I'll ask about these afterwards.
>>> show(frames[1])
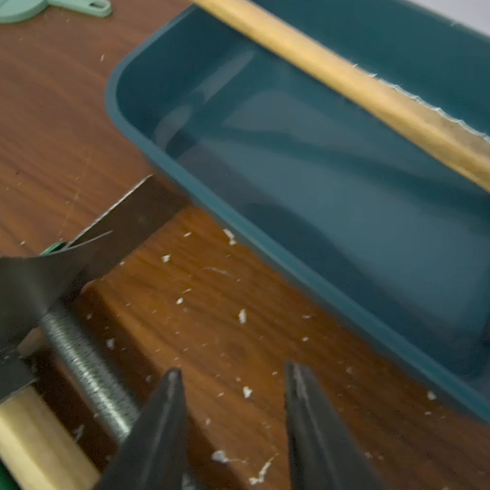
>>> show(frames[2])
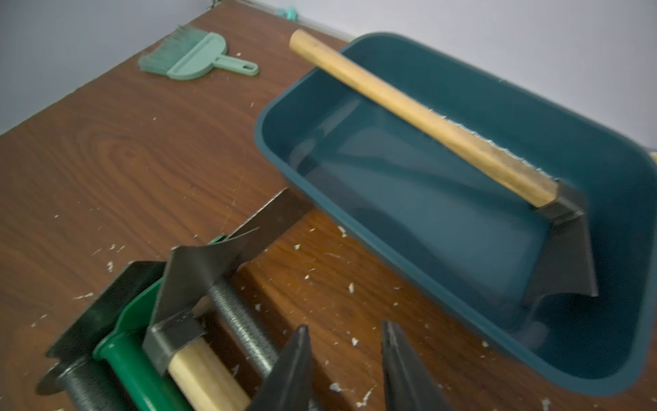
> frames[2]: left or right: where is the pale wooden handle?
right
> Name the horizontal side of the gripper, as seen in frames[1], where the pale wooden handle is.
right
